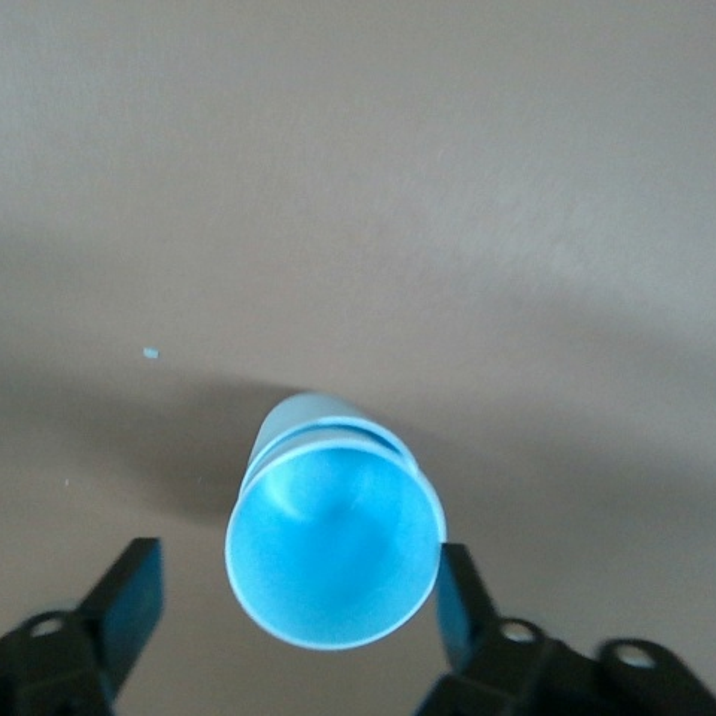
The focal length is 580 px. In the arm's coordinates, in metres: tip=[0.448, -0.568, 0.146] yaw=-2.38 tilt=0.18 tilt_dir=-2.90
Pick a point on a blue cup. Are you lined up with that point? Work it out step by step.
Blue cup: at (336, 533)
Spot straight below the gripper: (272, 434)
Gap right in the image ≈ 0.028 m
Gap up in the image ≈ -0.043 m
Image right, in the arm's axes = (cos(yaw), sin(yaw)) = (cos(-2.38), sin(-2.38)) = (-0.724, -0.690)
Image up, in the arm's axes = (-sin(yaw), cos(yaw)) = (0.690, -0.724)
Move = gap right · image right + gap up · image up = 0.028 · (-0.724, -0.690) + (-0.043) · (0.690, -0.724) = (-0.050, 0.012) m
Goal = tip + move = (0.448, -0.568) + (-0.050, 0.012) = (0.398, -0.556) m
Length of the move = √((-0.050)² + 0.012²) = 0.051 m
Lined up (within 0.02 m)? 0.051 ≥ 0.02, so no
